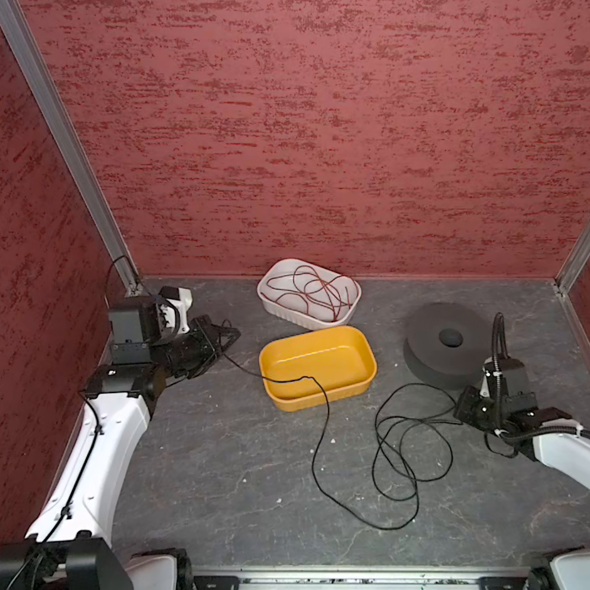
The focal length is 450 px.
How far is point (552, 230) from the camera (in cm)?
114.5
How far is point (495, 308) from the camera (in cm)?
118.6
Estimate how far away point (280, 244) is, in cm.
118.6
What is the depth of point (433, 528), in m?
0.84
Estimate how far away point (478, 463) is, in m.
0.92
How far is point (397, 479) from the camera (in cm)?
89.6
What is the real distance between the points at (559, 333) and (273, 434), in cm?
74.9
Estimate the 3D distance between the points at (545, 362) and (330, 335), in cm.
51.7
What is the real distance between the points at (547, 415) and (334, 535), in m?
0.43
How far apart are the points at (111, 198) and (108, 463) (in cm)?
80.9
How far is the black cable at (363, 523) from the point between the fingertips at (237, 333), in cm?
42.0
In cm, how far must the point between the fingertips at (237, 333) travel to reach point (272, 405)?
25.1
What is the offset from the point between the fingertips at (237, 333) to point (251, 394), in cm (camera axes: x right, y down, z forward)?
-1.2, 14.2, 22.0
